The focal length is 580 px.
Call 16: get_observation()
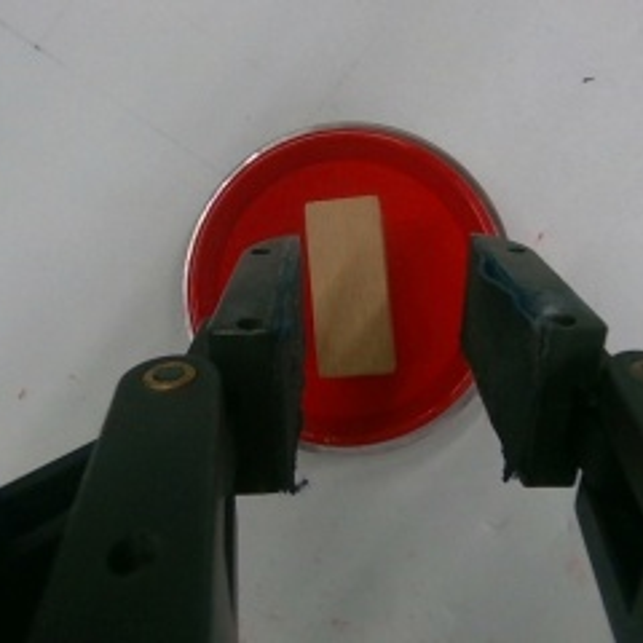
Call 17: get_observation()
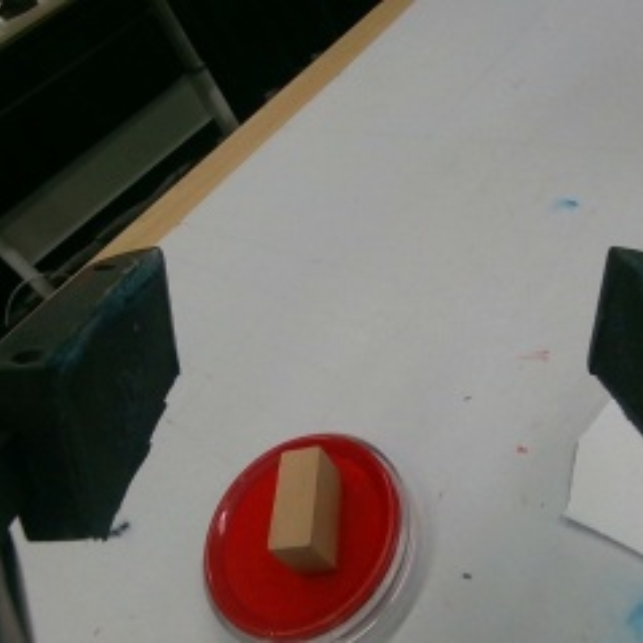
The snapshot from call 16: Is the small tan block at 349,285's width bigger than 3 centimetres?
No
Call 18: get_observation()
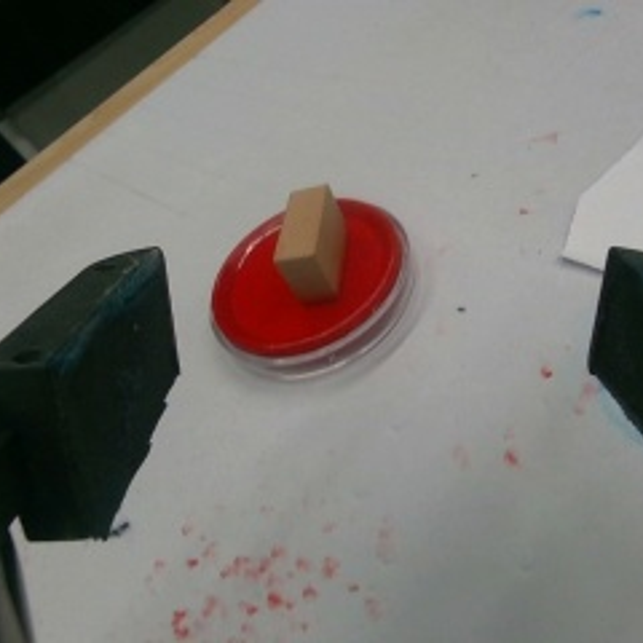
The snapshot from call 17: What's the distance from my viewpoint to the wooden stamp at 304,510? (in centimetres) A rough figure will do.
Around 18 centimetres.
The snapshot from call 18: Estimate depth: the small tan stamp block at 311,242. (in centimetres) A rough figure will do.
The small tan stamp block at 311,242 sits about 19 centimetres away.
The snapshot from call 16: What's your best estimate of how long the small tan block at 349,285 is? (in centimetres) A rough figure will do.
Probably 3 centimetres.
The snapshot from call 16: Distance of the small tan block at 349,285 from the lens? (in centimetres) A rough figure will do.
The small tan block at 349,285 sits about 11 centimetres away.
